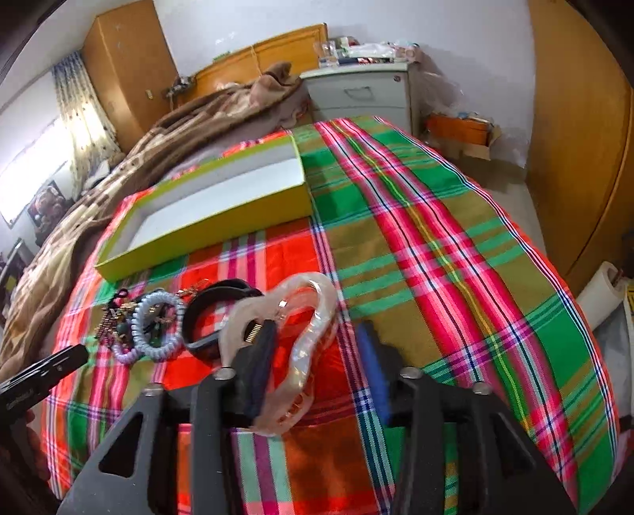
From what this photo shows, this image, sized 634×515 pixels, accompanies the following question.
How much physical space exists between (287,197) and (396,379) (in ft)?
0.55

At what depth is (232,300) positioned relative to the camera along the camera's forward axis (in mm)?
174

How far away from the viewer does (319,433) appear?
0.10 m

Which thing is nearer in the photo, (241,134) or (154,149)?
(241,134)

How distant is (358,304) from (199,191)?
289mm

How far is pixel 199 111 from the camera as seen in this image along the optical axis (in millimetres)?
1068

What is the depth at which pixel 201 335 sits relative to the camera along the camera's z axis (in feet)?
0.52

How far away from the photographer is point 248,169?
0.31m

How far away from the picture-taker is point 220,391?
0.07 metres

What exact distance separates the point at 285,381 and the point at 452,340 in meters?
0.09

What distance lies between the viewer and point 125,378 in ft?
0.47

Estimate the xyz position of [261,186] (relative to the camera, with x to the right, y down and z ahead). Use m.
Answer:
(-0.064, -0.094, 0.274)

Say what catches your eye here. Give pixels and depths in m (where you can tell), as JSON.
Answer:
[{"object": "box", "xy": [214, 214]}, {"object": "band", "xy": [214, 317]}, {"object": "clip", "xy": [293, 329], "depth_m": 0.149}]

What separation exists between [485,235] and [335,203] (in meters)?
0.14

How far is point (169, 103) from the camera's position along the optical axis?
1.45 metres

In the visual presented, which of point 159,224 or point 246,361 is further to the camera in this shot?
point 159,224

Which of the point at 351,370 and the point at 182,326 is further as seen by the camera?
the point at 182,326

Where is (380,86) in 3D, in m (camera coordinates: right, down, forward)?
(0.225, -0.617, 0.648)
